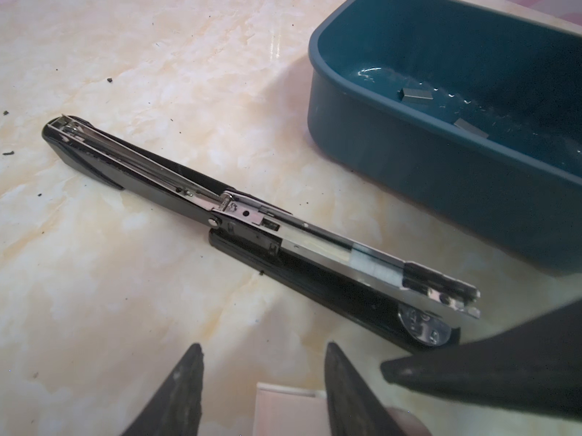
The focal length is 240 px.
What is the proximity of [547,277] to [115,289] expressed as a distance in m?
0.274

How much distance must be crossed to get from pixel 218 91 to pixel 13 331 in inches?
8.85

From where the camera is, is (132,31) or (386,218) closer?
(386,218)

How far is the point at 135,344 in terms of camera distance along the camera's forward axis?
0.122 m

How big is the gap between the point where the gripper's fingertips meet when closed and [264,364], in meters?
0.041

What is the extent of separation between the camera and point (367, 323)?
0.142 m

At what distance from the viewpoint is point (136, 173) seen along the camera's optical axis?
0.476 ft

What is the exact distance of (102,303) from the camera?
12.9cm

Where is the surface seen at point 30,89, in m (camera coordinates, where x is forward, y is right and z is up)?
(0.203, -0.248, 0.115)

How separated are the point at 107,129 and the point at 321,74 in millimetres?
180

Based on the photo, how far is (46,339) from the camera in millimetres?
116

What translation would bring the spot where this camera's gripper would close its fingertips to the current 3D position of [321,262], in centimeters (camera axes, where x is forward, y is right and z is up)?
(4.1, 2.8, 2.8)

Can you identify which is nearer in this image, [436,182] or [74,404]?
[74,404]

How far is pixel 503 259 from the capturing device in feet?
0.598

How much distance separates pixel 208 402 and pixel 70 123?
0.612 feet

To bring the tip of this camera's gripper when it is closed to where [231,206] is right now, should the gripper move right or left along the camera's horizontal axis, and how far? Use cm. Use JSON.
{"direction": "left", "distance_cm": 2.3}

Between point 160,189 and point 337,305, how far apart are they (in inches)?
4.81

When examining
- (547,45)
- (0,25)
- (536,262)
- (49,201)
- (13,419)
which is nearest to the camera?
(13,419)

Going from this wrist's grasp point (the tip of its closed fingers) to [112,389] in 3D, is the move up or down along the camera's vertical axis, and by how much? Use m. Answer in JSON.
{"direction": "down", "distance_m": 0.029}

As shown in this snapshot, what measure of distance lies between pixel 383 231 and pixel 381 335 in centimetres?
6.5

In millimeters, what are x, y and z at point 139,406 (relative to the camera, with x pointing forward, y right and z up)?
(110, -74, -86)

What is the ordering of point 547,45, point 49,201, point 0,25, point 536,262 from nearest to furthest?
point 49,201
point 536,262
point 547,45
point 0,25

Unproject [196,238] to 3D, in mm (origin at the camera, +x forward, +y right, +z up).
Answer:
(156, -64, -13)

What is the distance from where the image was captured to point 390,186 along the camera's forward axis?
189 millimetres

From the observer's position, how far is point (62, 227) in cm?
14.5

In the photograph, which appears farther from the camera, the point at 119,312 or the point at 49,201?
the point at 49,201

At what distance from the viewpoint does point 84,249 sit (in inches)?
5.56
